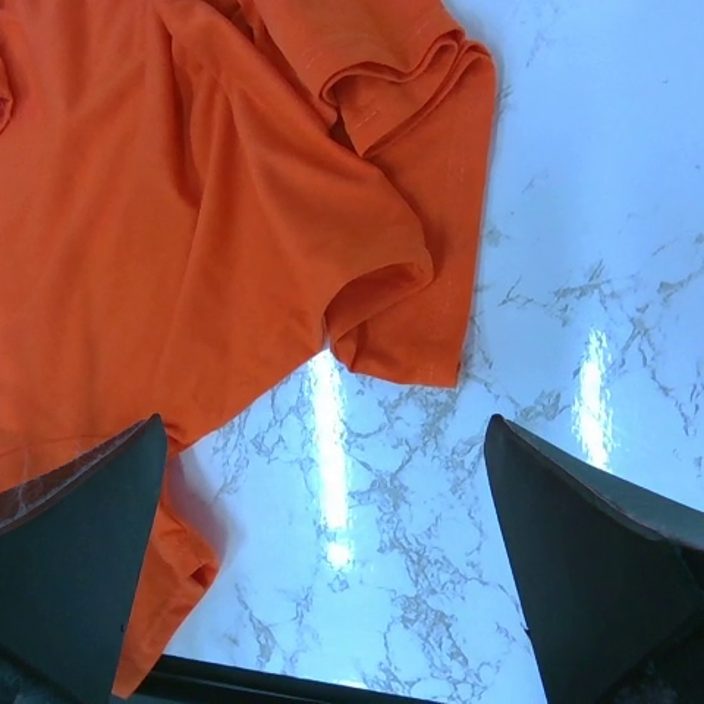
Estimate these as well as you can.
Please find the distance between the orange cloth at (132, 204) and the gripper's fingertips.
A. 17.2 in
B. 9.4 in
B
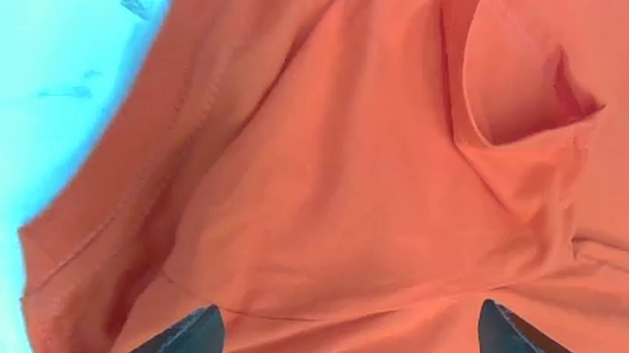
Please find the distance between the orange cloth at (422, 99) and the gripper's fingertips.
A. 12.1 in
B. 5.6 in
B
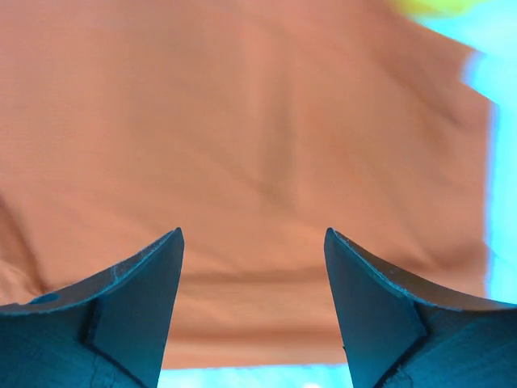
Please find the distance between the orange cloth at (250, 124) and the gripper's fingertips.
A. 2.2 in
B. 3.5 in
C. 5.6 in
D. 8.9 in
C
